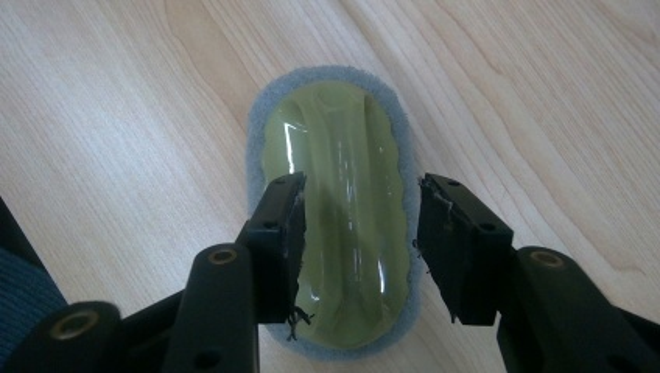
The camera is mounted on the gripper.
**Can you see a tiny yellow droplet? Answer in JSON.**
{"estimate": false}

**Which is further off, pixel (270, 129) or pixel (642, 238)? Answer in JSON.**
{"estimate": "pixel (642, 238)"}

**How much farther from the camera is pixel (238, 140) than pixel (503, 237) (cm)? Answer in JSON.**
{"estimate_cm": 10.4}

